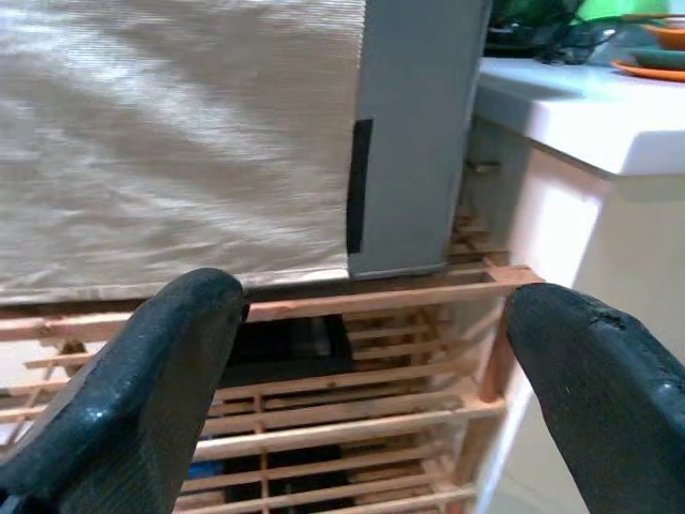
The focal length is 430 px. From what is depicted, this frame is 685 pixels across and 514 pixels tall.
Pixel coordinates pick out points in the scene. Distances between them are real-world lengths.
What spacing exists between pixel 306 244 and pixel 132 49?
18.9 cm

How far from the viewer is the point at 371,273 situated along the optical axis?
0.419m

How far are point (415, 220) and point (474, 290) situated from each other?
0.323 ft

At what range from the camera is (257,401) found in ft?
1.821

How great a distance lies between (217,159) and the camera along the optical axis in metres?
0.323

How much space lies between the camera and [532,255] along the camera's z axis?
457 millimetres

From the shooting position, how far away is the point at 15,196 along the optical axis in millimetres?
308

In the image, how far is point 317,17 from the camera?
0.936ft

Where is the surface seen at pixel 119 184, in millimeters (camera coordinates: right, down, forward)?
(-163, -50, 318)

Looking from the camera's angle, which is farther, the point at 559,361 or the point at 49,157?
the point at 49,157

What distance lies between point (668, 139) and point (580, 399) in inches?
14.46

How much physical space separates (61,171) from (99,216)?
3.9cm

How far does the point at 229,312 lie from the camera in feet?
0.313

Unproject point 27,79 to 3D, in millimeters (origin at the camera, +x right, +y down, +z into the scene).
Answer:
(-199, -110, 275)

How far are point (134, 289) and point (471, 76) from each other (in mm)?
329

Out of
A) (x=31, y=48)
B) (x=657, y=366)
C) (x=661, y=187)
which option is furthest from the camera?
(x=661, y=187)

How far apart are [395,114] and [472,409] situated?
38.7 centimetres

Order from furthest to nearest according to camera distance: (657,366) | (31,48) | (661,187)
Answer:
(661,187) > (31,48) > (657,366)

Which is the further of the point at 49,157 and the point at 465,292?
the point at 465,292

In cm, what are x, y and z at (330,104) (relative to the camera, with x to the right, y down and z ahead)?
(-0.9, -10.8, 31.7)

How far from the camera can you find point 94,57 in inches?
10.75

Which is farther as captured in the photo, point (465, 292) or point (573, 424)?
point (465, 292)

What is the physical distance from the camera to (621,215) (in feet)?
1.293
